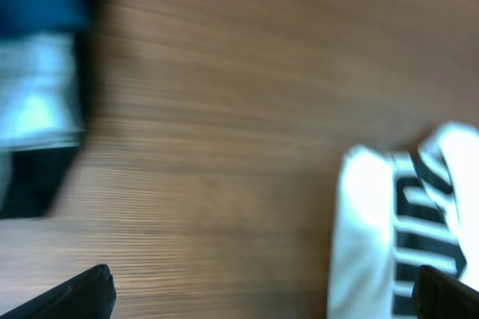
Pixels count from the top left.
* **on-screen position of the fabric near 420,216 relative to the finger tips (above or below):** above
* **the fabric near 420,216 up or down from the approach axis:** down
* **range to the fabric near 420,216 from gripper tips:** 26 cm
